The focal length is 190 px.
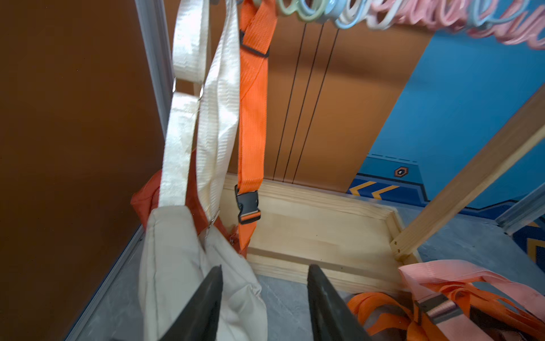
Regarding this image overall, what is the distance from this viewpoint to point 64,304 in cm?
34.0

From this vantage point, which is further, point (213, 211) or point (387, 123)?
point (387, 123)

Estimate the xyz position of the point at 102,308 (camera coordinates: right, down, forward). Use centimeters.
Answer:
(-30.4, 24.4, 35.3)

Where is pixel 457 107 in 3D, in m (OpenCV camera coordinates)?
(0.500, -0.146, 0.499)

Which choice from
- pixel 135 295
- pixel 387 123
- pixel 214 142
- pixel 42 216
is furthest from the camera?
pixel 387 123

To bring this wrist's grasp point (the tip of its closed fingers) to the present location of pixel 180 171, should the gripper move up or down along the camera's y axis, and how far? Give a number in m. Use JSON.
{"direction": "up", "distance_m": 0.046}

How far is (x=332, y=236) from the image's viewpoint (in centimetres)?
53.2

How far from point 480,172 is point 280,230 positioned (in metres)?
0.42

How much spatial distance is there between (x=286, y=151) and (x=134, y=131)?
0.41 m

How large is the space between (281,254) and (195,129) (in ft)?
1.17

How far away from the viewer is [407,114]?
0.52 meters

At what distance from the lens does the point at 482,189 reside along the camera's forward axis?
345 mm

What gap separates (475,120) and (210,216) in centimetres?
71.4

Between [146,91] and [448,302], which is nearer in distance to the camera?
[448,302]

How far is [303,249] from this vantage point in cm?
49.0

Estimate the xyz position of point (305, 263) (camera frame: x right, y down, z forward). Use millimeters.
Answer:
(96, 219, 467)

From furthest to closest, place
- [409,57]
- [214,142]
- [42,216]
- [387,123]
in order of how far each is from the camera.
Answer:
1. [387,123]
2. [409,57]
3. [42,216]
4. [214,142]

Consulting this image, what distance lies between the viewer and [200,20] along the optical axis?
0.20m

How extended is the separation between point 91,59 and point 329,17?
0.38 metres

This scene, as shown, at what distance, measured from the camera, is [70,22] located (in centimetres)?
28.0

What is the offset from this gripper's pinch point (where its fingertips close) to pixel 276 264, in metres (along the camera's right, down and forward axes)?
(0.022, 0.143, 0.314)

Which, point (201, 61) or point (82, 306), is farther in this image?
point (82, 306)

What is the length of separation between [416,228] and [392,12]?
0.44 meters

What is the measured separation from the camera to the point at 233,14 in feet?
0.71

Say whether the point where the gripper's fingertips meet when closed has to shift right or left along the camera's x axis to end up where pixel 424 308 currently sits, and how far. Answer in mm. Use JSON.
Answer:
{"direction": "right", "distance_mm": 240}

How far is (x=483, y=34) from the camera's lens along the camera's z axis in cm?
23.0

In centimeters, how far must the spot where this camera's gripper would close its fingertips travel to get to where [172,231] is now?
16.7
